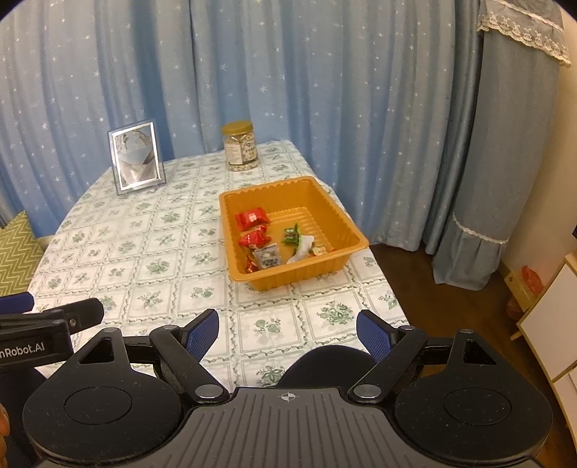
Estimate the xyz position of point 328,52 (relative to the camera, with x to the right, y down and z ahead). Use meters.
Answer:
(0.165, -0.786, 0.858)

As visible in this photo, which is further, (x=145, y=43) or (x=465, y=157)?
(x=465, y=157)

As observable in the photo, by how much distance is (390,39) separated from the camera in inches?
31.83

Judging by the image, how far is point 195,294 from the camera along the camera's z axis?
43.8 centimetres

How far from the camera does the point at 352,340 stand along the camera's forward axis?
356 millimetres

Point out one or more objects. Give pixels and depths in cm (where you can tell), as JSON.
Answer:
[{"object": "white cabinet", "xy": [548, 324]}, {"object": "grey packet", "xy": [267, 256], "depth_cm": 46.9}, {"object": "orange plastic tray", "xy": [355, 236], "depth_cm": 42.9}, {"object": "gold lid", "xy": [237, 127], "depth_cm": 73.8}]

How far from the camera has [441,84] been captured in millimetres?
920

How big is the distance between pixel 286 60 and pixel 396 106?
56.0 cm

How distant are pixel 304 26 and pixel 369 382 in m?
1.151

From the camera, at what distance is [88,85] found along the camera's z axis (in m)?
0.692

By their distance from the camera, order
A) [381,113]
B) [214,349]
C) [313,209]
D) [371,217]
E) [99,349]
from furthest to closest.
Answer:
1. [371,217]
2. [381,113]
3. [313,209]
4. [214,349]
5. [99,349]

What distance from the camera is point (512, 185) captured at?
87.1 centimetres

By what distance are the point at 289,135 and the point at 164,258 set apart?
738mm

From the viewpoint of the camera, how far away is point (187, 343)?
9.3cm

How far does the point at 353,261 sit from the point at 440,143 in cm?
105.0

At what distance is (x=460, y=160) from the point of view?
3.627ft

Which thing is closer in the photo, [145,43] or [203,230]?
[203,230]

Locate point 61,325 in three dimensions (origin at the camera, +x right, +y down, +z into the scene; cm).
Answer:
(-11.9, 4.0, 10.2)
